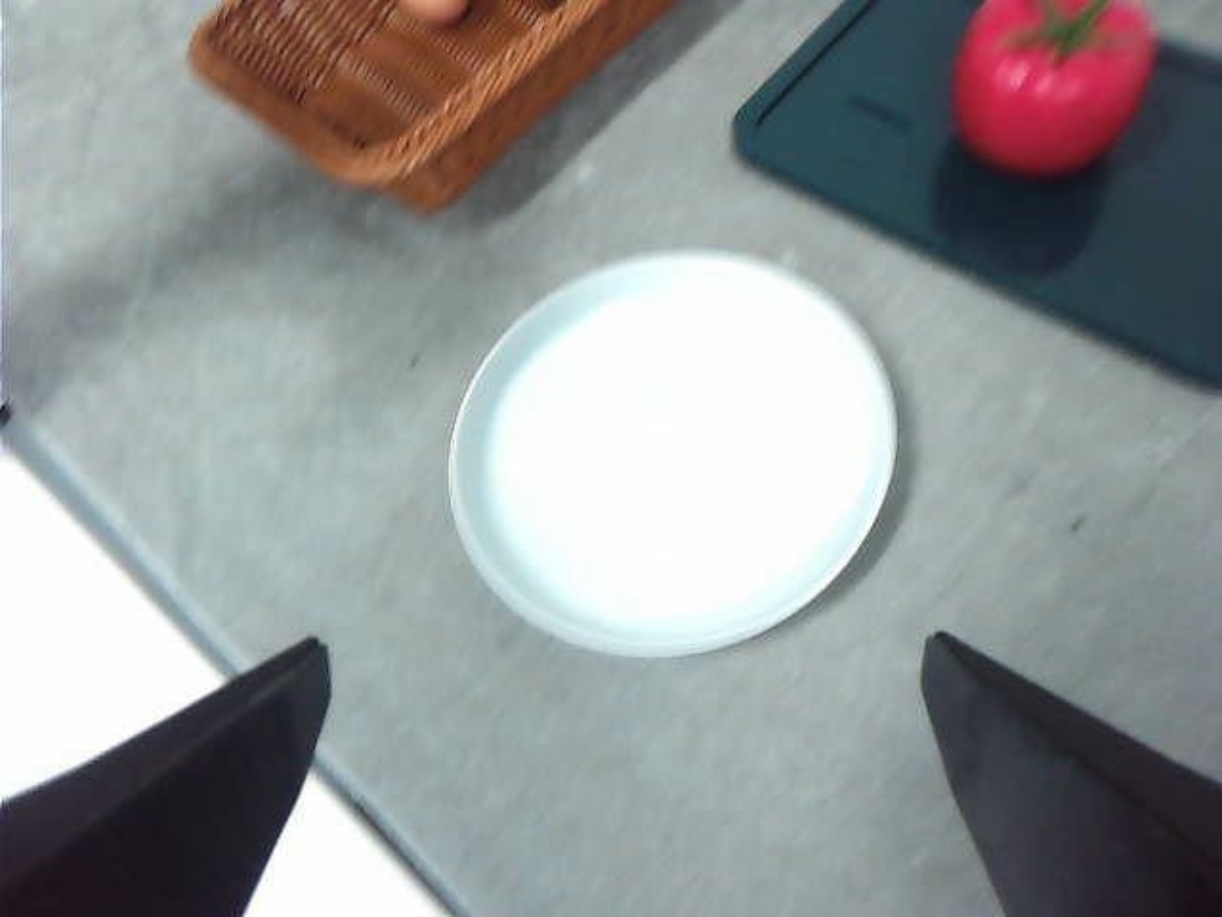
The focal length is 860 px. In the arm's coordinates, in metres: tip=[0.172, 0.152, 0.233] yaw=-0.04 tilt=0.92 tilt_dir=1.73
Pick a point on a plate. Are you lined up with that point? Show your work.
Plate: pixel (671, 451)
Going straight down, the gripper lands at: (772, 838)
Gap right in the image ~ -0.030 m
Gap up in the image ~ 0.152 m
Image right, in the arm's axes = (cos(yaw), sin(yaw)) = (cos(-0.04), sin(-0.04)) = (0.999, -0.040)
Image up, in the arm's axes = (-sin(yaw), cos(yaw)) = (0.040, 0.999)
Move = gap right * image right + gap up * image up = -0.030 * (0.999, -0.040) + 0.152 * (0.040, 0.999) = (-0.024, 0.153) m
Goal = tip + move = (0.172, 0.152) + (-0.024, 0.153) = (0.148, 0.305) m
Distance to move = sqrt((-0.024)**2 + 0.153**2) = 0.155 m
Lined up (within 0.02 m)? 0.155 >= 0.02, so no
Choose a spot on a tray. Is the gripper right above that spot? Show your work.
Tray: pixel (1127, 230)
Going straight down, the gripper lands at: (772, 838)
Gap right in the image ~ 0.171 m
Gap up in the image ~ 0.237 m
Image right, in the arm's axes = (cos(yaw), sin(yaw)) = (cos(-0.04), sin(-0.04)) = (0.999, -0.040)
Image up, in the arm's axes = (-sin(yaw), cos(yaw)) = (0.040, 0.999)
Move = gap right * image right + gap up * image up = 0.171 * (0.999, -0.040) + 0.237 * (0.040, 0.999) = (0.180, 0.230) m
Goal = tip + move = (0.172, 0.152) + (0.180, 0.230) = (0.352, 0.382) m
Distance to move = sqrt(0.180**2 + 0.230**2) = 0.292 m
Lined up (within 0.02 m)? 0.292 >= 0.02, so no
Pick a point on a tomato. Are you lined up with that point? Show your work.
Tomato: pixel (1053, 83)
Going straight down, the gripper lands at: (772, 838)
Gap right in the image ~ 0.137 m
Gap up in the image ~ 0.266 m
Image right, in the arm's axes = (cos(yaw), sin(yaw)) = (cos(-0.04), sin(-0.04)) = (0.999, -0.040)
Image up, in the arm's axes = (-sin(yaw), cos(yaw)) = (0.040, 0.999)
Move = gap right * image right + gap up * image up = 0.137 * (0.999, -0.040) + 0.266 * (0.040, 0.999) = (0.148, 0.260) m
Goal = tip + move = (0.172, 0.152) + (0.148, 0.260) = (0.320, 0.412) m
Distance to move = sqrt(0.148**2 + 0.260**2) = 0.299 m
Lined up (within 0.02 m)? 0.299 >= 0.02, so no
